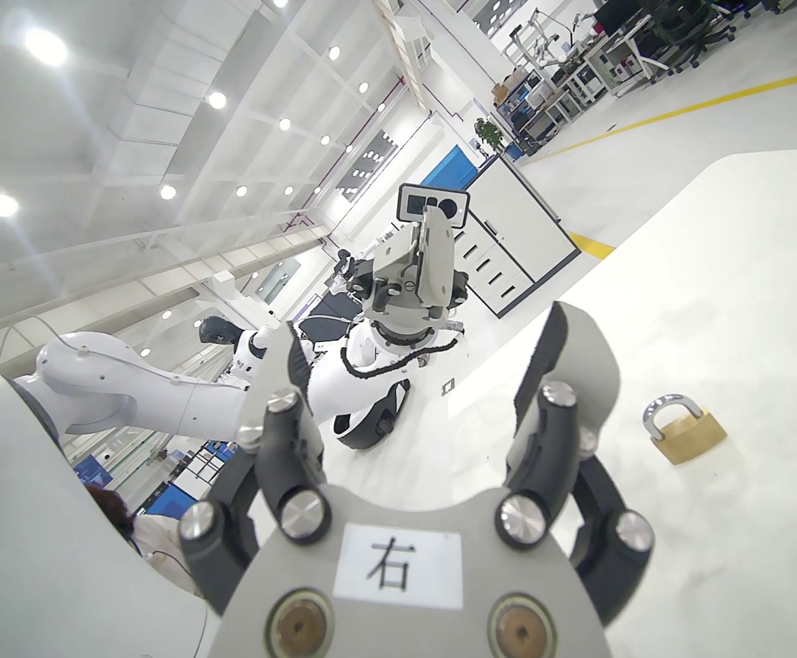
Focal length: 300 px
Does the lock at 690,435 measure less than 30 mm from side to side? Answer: Nope
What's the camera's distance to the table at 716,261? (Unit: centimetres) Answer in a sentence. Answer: The camera is separated from the table at 716,261 by 31.0 cm.
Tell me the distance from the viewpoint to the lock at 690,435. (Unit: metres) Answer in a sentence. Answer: Along the camera's viewing axis, the lock at 690,435 is 0.205 m out.
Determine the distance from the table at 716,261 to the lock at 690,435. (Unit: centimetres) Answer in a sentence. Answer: Between the table at 716,261 and the lock at 690,435, the distance is 22.2 cm.
